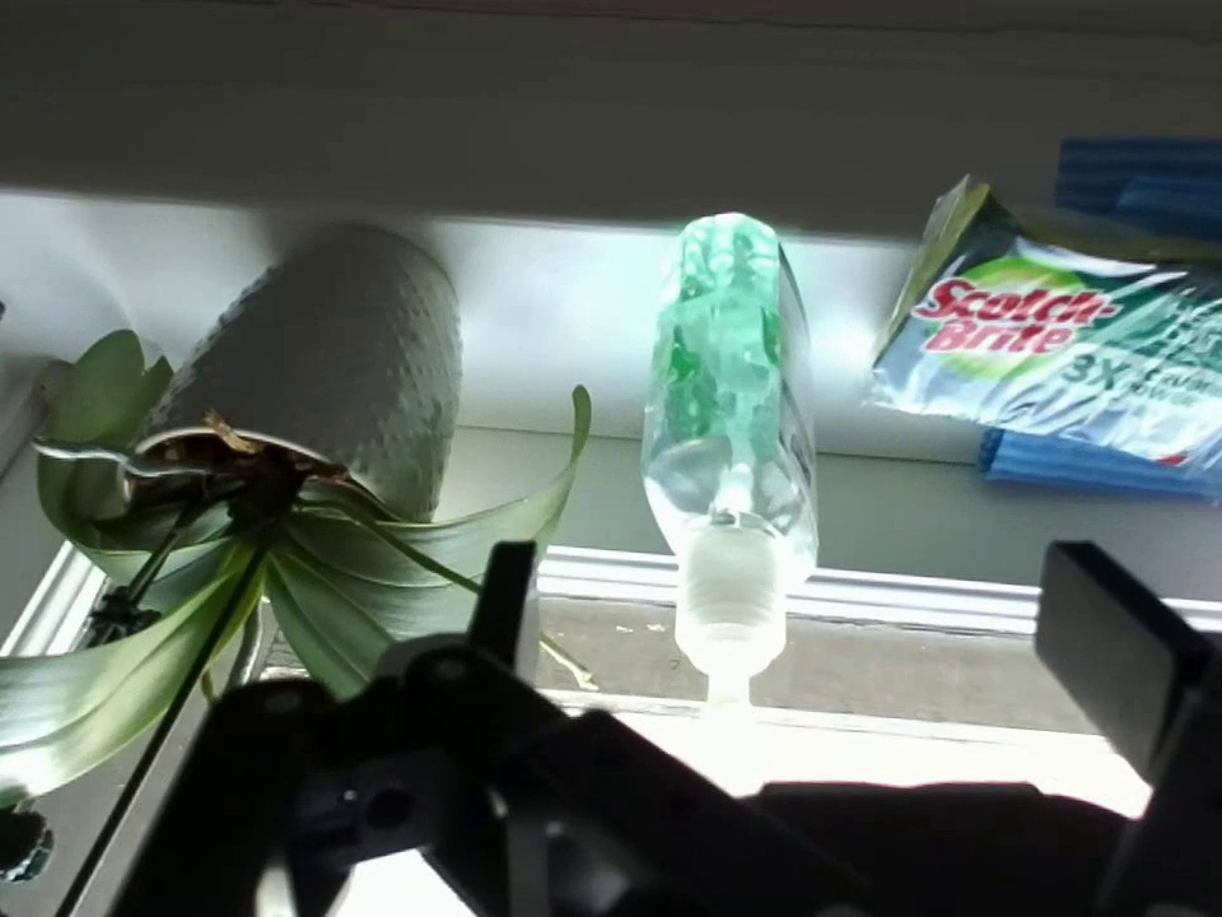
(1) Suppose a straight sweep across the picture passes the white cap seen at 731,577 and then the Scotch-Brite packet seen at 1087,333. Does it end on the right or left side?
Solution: right
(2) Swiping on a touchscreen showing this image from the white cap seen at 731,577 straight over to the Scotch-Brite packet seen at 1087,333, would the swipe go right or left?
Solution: right
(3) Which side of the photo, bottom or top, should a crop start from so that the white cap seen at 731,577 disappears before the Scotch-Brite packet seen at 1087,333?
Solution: bottom
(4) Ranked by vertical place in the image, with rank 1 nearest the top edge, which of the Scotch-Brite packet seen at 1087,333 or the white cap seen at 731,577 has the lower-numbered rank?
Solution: the Scotch-Brite packet
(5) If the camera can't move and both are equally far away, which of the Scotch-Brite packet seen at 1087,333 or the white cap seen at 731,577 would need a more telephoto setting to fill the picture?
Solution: the white cap
